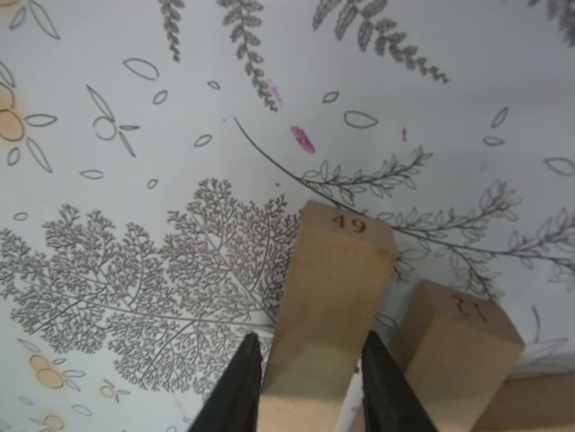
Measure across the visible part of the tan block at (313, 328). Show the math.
True size ≈ 2.4 cm
Endpoints: (277, 320), (364, 341)
Size in pixels = sqrt((364 - 277)^2 + (341 - 320)^2) = 89 px
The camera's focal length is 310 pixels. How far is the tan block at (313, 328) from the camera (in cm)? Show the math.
Depth = focal length * true size / size in pixels = 310 * 2.4 / 89 = 8.4 cm
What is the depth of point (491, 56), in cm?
7.3
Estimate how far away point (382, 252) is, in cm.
7.5
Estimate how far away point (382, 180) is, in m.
0.085
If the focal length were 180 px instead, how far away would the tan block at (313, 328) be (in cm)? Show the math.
Depth = focal length * true size / size in pixels = 180 * 2.4 / 89 = 4.9 cm
